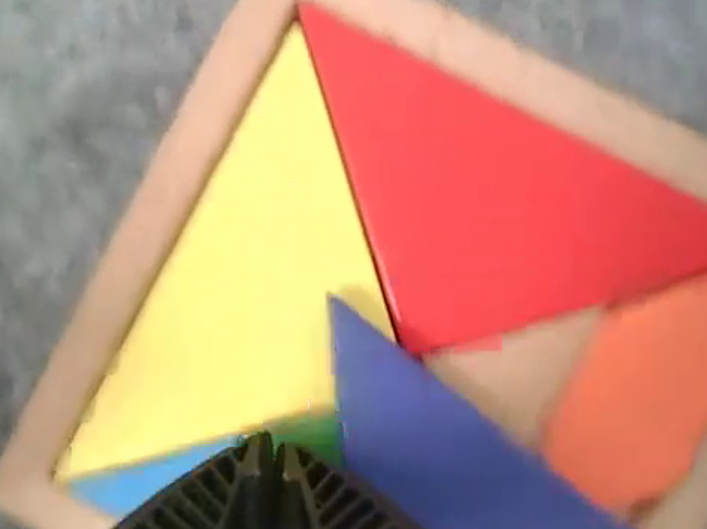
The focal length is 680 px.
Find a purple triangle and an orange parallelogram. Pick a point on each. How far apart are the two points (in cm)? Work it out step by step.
Purple triangle: at (447, 440), depth ~ 11.9 cm
Orange parallelogram: at (647, 387), depth ~ 12.1 cm
Difference across the image ~ 3.7 cm
Depth difference = 12.1 - 11.9 = 0.2 cm
Distance = sqrt(difference across the image**2 + depth difference**2) = sqrt(3.7**2 + 0.2**2) = 3.7 cm
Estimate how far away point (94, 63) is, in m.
0.134
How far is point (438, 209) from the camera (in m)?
0.122
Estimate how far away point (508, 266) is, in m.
0.122
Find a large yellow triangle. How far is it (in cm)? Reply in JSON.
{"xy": [238, 292], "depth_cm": 12.6}
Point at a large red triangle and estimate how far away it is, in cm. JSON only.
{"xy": [491, 187], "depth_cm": 12.1}
